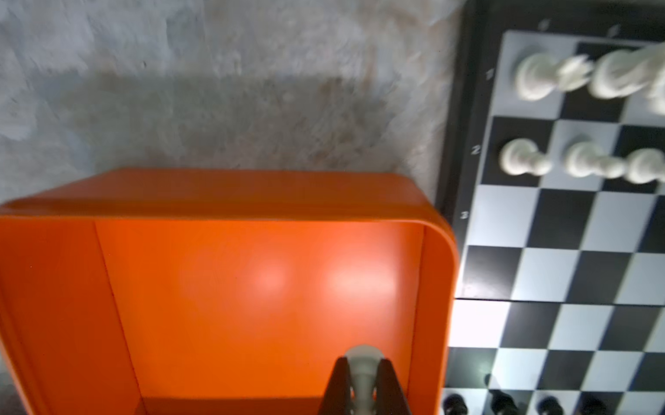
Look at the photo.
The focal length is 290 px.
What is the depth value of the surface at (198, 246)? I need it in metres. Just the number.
0.175

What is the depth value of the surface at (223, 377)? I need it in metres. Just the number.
0.206

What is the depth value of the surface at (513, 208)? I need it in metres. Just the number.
0.144

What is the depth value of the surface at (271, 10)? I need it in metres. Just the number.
0.139

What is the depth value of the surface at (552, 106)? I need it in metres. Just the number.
0.127

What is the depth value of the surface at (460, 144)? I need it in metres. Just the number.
0.138

